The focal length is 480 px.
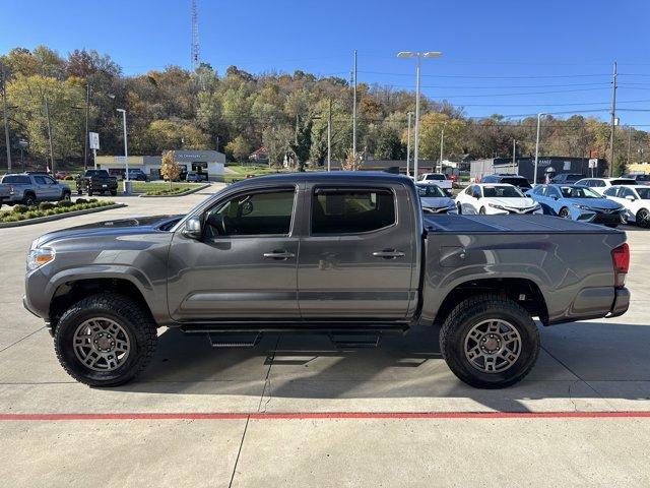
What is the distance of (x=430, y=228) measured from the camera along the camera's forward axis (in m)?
4.48

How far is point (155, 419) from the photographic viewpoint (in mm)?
3721

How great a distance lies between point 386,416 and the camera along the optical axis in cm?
375

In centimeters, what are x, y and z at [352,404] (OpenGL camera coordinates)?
(23, -131, -396)

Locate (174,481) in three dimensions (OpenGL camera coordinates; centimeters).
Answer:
(-92, -145, -296)

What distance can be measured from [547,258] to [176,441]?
10.7ft

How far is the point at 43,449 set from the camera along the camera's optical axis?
332 cm

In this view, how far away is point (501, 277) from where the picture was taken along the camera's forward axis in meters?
4.08

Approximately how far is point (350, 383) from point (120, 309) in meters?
2.11

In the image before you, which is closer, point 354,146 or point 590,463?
point 590,463

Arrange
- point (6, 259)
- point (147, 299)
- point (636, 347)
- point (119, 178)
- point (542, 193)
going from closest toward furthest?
point (147, 299)
point (636, 347)
point (6, 259)
point (542, 193)
point (119, 178)

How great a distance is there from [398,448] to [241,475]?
1067mm

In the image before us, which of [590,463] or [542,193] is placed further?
[542,193]

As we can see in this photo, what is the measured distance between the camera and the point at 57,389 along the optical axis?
4266 mm

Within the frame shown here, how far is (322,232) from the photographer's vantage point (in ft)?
13.6

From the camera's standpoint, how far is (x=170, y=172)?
4759 centimetres

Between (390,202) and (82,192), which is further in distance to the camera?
(82,192)

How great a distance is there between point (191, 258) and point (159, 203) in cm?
2673

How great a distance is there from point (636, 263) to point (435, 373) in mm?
8031

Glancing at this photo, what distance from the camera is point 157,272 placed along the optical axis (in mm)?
4109

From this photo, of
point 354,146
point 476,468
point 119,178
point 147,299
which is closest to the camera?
point 476,468

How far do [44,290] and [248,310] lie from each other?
1770 millimetres

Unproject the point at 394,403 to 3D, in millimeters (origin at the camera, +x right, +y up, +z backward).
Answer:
(572, -1307, -3971)
